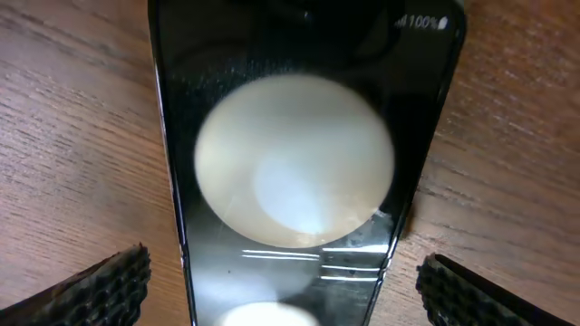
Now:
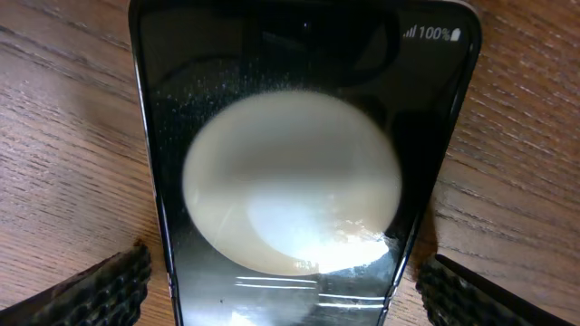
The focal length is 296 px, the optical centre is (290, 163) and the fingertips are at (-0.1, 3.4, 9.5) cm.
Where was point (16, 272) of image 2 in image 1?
[42, 244]
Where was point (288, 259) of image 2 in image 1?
[290, 231]
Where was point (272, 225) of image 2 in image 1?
[275, 200]
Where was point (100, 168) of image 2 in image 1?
[119, 148]
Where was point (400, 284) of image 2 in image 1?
[393, 258]
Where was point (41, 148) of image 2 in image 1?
[65, 128]
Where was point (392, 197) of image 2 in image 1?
[386, 176]
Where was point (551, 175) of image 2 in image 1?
[535, 156]
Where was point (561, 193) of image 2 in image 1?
[544, 173]
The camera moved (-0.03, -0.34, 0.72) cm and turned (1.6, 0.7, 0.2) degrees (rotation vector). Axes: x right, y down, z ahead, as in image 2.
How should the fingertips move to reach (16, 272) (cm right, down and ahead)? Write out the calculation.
Same point in image 1: (42, 244)
Lens distortion: small
Without the rotation = (42, 244) rotated by (-1.6, -0.7, -0.2) degrees = (34, 255)
Disparity in x = 34 - 16 = 18 px
Pixels from centre = 34 - 290 = -256 px
Depth = (focal length * move right - pixels from centre * move ahead) / disparity = (296 * (-0.03) - (-256) * 0.72) / 18 = (-8.88 - (-184.32)) / 18 = 175.44 / 18 = 9.7 cm
Right of the camera = (x - centre x) * depth / focal length = (16 - 290) * 9.7 / 296 = -9.0 cm
Down from the camera = (y - centre y) * depth / focal length = (272 - 163) * 9.7 / 296 = 3.6 cm
Offset = (right, down, depth) - fingertips = (-9.0, 3.6, 9.7) - (-0.1, 3.4, 9.5) = (-8.9, 0.2, 0.2) cm
Would the fingertips close on that exact spot? no
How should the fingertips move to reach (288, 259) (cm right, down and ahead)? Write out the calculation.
Same point in image 1: (290, 231)
Lens distortion: small
Without the rotation = (290, 231) rotated by (-1.6, -0.7, -0.2) degrees = (287, 240)
Disparity in y = 240 - 259 = -19 px
Pixels from centre = 240 - 163 = 77 px
Depth = (focal length * move down - pixels from centre * move ahead) / disparity = (296 * (-0.34) - 77 * 0.72) / (-19) = (-100.64 - 55.44) / (-19) = -156.08 / (-19) = 8.2 cm
Right of the camera = (x - centre x) * depth / focal length = (288 - 290) * 8.2 / 296 = -0.1 cm
Down from the camera = (y - centre y) * depth / focal length = (259 - 163) * 8.2 / 296 = 2.7 cm
Offset = (right, down, depth) - fingertips = (-0.1, 2.7, 8.2) - (-0.1, 3.4, 9.5) = (0.0, -0.7, -1.3) cm
Would the fingertips close on that exact spot? maybe
